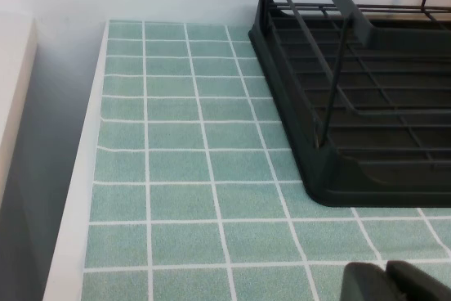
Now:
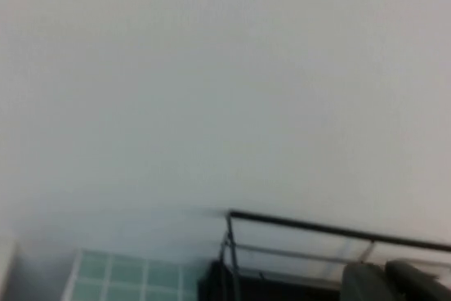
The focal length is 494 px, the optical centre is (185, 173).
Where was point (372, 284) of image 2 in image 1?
on the gripper
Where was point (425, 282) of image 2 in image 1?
on the gripper
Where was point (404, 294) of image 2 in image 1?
on the gripper
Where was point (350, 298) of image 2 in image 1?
on the gripper
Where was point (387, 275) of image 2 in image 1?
on the gripper
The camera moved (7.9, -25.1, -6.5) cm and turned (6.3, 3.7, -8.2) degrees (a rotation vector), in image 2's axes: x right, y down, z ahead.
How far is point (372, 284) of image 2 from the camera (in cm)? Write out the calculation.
In image 1: it moves with the camera, so can't triangulate
Depth ≈ 9.9 cm
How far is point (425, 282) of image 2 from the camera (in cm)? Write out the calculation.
In image 1: it moves with the camera, so can't triangulate
Depth ≈ 10.1 cm
